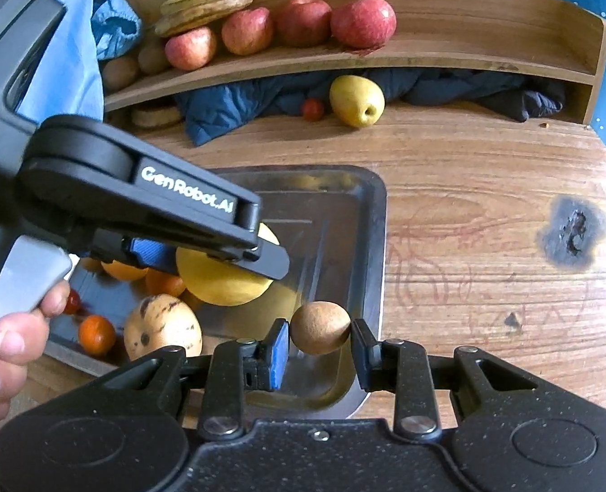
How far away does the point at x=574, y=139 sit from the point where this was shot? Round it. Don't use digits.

Twenty-six centimetres.

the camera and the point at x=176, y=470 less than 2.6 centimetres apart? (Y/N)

N.

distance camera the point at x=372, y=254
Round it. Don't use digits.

Twenty-one centimetres.

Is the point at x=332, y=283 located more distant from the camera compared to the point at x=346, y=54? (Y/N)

N.

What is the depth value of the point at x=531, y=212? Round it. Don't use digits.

Twenty-two centimetres.

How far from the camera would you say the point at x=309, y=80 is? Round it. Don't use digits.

Thirty-four centimetres.

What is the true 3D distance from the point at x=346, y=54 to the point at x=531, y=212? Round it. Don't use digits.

Twenty-four centimetres.

